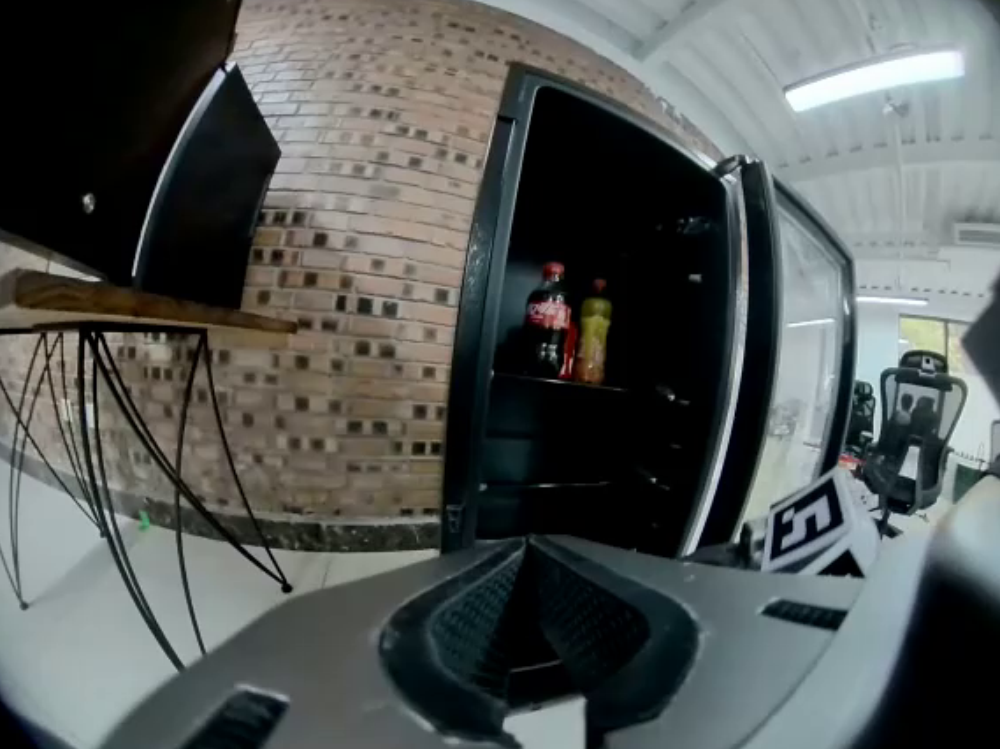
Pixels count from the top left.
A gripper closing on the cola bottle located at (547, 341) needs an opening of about 6.1 cm.
